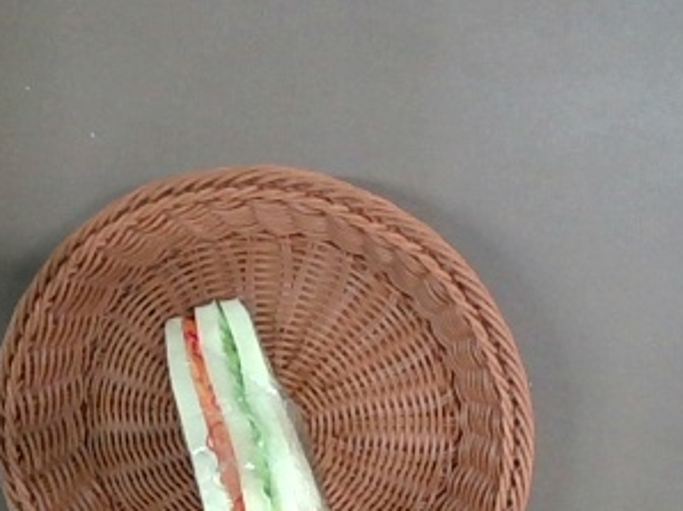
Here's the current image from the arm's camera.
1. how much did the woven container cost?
can't tell from a photo
2. Tell me if the sandwich at (246, 445) is farther away than point (668, 273).
nope
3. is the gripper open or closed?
can't tell, no gripper in view
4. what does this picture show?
a wrapped sandwich with red and green fillings sits in a round brown wicker basket on a plain grey surface.
5. Checking: how far is point (484, 42) from the sandwich at (246, 445)? Answer in mm. Digits only.
249
